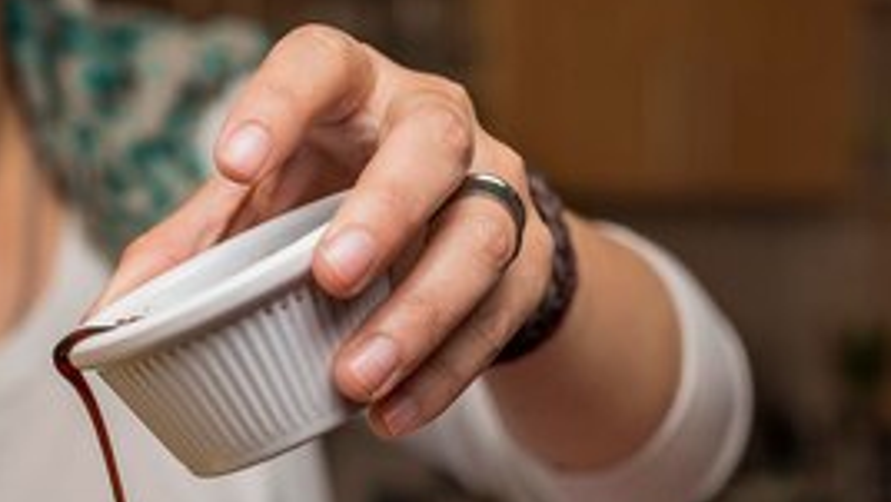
<question>Estimate the distance between the camera and the white ramekin.
[a] 38.8 centimeters
[b] 84.0 centimeters
[c] 18.0 centimeters</question>
<answer>b</answer>
<question>Distance of point 18,51 from the lens?
[a] 243.7 centimeters
[b] 47.2 centimeters
[c] 81.6 centimeters
[d] 141.0 centimeters</question>
<answer>d</answer>
<question>From where this photo was taken, how far away is point 274,297?
[a] 83.8 centimeters
[b] 172.6 centimeters</question>
<answer>a</answer>
<question>Can you estimate how far the white ramekin at 234,347 is from point 606,370?
[a] 74.9 centimeters
[b] 38.1 centimeters</question>
<answer>b</answer>
<question>depth of point 606,370
[a] 75.1 centimeters
[b] 119.6 centimeters</question>
<answer>b</answer>
<question>how far away is point 593,410 from the camera in this shot
[a] 72.0 centimeters
[b] 122.1 centimeters</question>
<answer>b</answer>
